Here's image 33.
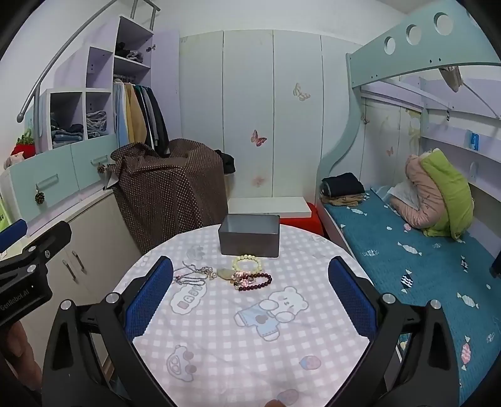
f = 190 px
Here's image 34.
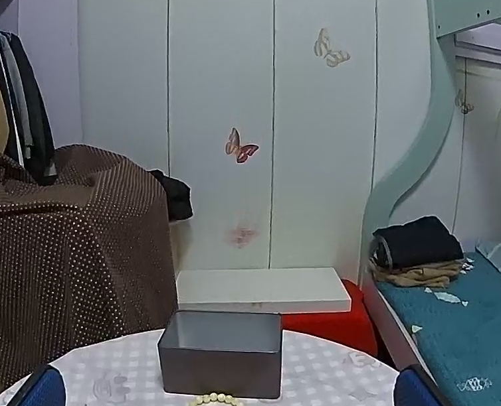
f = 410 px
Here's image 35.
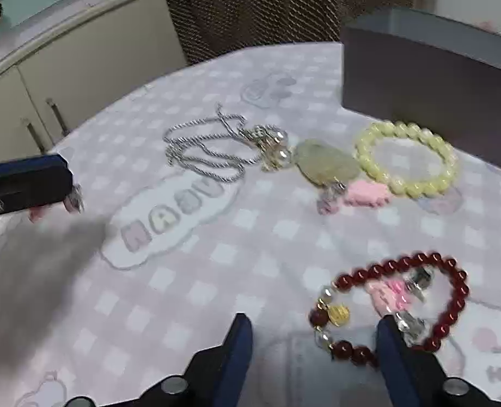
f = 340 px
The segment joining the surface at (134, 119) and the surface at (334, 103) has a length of 17.8 centimeters.
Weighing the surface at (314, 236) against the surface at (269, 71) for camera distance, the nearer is the surface at (314, 236).
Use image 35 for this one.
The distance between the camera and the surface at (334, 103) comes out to 25.5 centimeters.
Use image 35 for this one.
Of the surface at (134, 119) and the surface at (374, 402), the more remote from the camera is the surface at (134, 119).
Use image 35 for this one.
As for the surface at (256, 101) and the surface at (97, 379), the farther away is the surface at (256, 101).
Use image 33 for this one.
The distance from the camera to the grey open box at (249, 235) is 44.0 centimeters.
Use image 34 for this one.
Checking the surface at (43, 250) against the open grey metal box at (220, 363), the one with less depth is the open grey metal box at (220, 363).
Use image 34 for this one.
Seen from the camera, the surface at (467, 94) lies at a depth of 150.2 centimeters.
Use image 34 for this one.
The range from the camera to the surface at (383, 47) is 147.4 centimeters.
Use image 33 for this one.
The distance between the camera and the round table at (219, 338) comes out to 25.8 centimeters.
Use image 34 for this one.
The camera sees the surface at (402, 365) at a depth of 111.6 centimeters.
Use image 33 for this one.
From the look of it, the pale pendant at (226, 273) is 40.2 centimeters from the camera.
